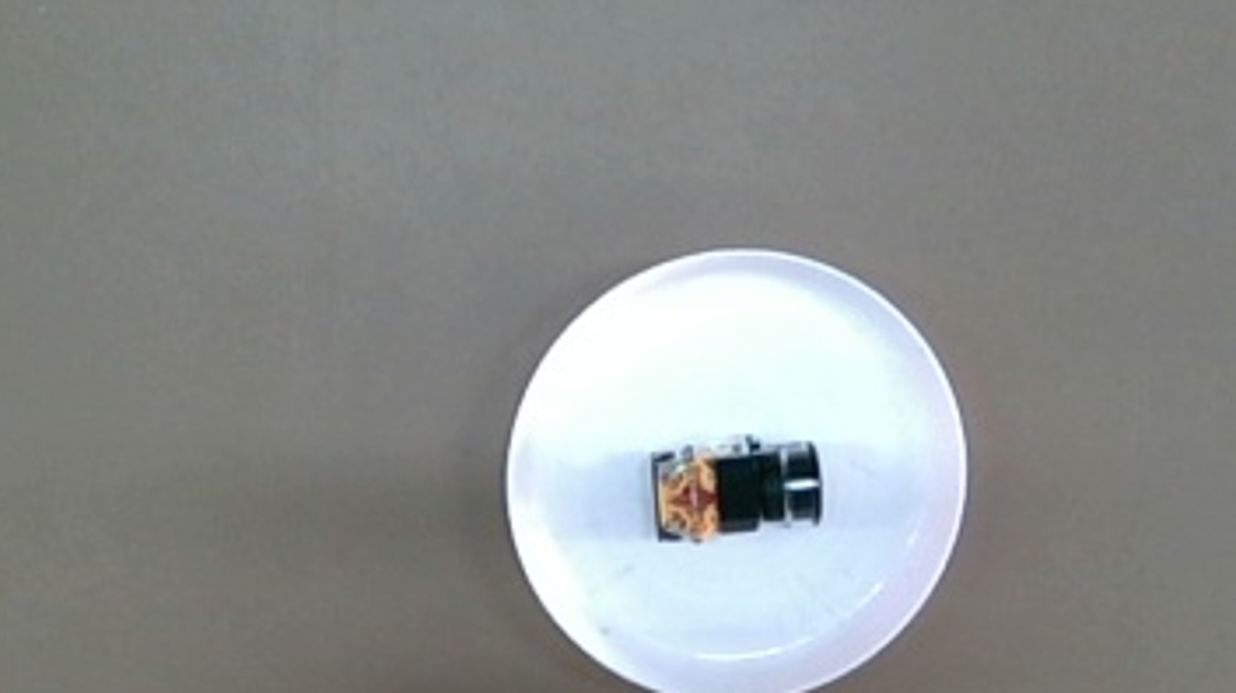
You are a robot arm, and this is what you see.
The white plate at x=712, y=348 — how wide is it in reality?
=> Around 18.5 centimeters.
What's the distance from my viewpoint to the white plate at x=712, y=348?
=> Around 55.1 centimeters.
